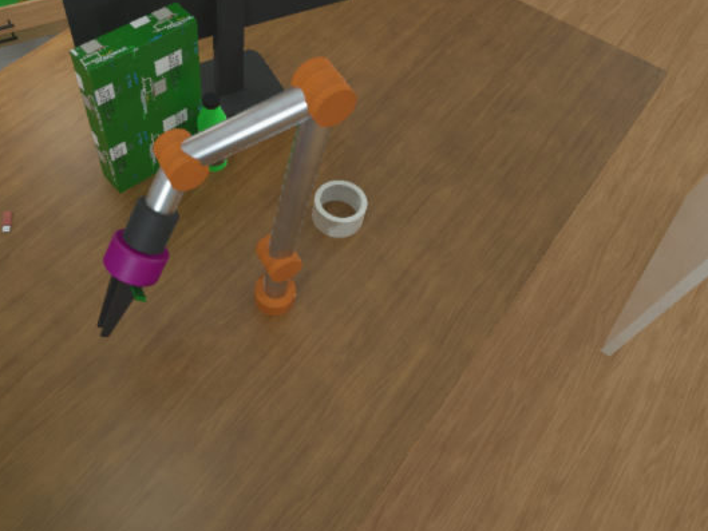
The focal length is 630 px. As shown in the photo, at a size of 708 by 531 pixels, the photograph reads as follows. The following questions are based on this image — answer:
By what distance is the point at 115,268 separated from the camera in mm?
791

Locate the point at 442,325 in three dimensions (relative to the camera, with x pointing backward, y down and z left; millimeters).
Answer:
(-1100, 102, -147)

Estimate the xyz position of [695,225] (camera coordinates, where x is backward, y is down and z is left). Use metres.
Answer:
(-2.029, -0.121, -1.013)

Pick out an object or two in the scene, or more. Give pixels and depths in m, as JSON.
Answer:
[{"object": "box", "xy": [139, 90], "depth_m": 0.997}]

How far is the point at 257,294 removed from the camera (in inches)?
40.80

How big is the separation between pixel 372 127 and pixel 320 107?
65.5 centimetres

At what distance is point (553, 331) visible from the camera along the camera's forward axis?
6.936 feet

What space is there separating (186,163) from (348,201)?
0.50 m

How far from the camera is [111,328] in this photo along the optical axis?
85.5cm

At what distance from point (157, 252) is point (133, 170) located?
15.04 inches

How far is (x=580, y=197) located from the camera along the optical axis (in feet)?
4.28

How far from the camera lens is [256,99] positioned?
130.6 centimetres

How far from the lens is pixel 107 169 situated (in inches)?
43.72

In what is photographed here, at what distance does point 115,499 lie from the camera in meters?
0.86
